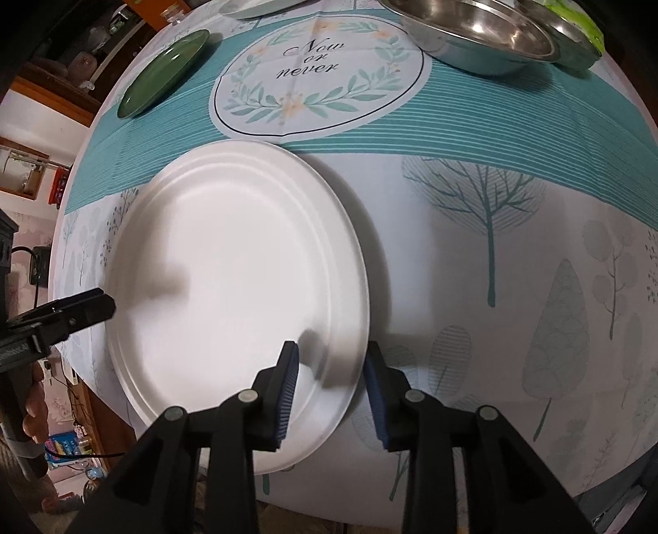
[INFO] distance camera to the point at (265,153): 0.130 m
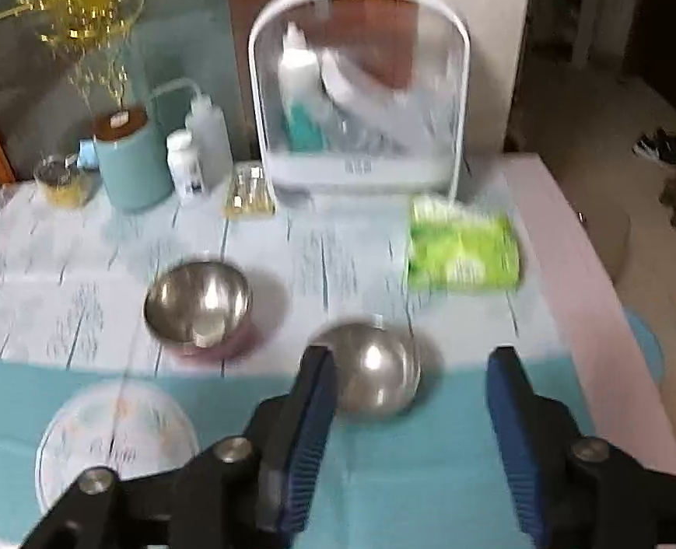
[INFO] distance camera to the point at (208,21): 0.624 m
